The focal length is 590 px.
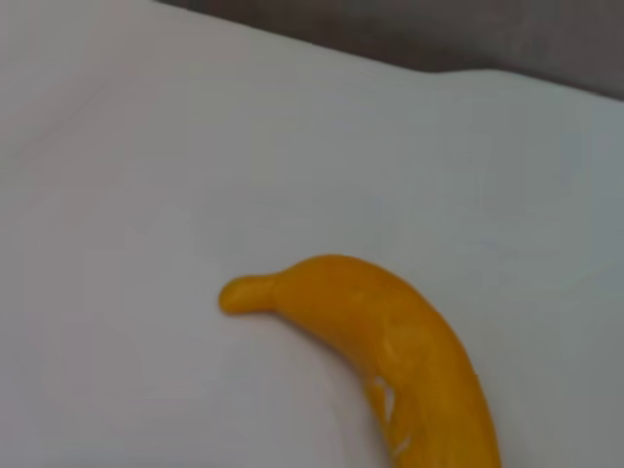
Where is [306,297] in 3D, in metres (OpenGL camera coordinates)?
(-0.005, -0.026, -0.246)

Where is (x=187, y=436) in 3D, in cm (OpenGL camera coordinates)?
(-5.2, -8.0, -23.7)

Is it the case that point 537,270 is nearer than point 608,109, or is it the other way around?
point 537,270

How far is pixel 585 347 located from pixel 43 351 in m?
0.24

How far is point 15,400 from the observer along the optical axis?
0.805 feet

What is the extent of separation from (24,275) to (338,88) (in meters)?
0.22

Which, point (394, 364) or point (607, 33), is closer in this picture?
point (394, 364)

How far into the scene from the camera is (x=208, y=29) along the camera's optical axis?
42.9cm

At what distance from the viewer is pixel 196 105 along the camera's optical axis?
372 millimetres

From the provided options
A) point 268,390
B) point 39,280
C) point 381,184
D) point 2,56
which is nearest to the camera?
point 268,390

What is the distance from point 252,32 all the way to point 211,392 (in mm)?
278

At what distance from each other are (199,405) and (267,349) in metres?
0.04

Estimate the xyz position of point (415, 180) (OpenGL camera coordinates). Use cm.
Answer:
(5.5, 3.1, -33.1)

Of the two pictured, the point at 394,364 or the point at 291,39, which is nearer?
the point at 394,364

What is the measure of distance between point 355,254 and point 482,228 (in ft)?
0.23

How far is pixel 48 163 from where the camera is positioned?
0.34 m

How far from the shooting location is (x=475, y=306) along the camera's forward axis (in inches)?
10.90

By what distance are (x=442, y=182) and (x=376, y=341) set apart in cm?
13.8

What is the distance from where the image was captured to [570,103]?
37.6 centimetres

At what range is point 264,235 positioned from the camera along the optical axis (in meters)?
0.30

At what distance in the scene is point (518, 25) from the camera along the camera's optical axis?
377mm

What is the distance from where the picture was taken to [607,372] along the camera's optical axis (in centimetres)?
25.6

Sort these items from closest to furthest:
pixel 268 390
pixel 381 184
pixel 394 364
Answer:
pixel 394 364
pixel 268 390
pixel 381 184
